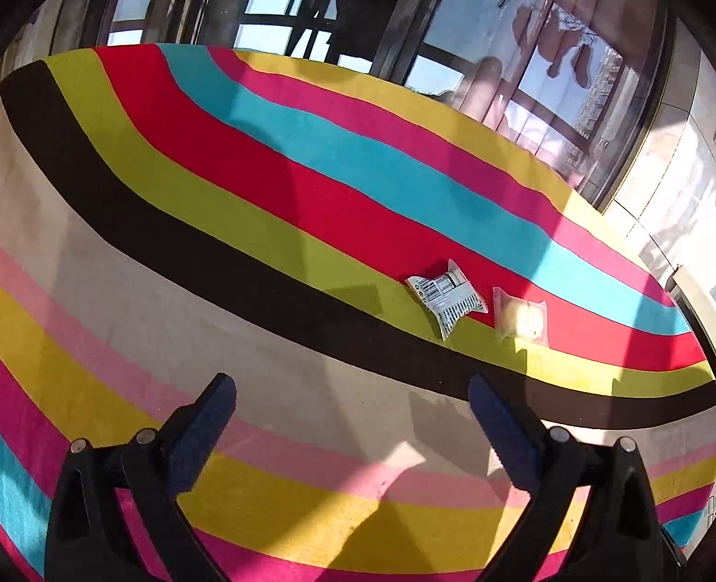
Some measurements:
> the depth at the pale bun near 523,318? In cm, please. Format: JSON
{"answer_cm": 24.7}
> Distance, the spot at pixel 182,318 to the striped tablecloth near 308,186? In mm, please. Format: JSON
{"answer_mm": 154}
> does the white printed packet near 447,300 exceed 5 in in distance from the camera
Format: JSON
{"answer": true}
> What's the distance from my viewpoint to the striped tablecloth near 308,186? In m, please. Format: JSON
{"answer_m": 0.239}
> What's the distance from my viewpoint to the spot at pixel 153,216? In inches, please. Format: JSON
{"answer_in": 6.7}
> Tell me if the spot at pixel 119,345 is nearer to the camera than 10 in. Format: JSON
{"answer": true}
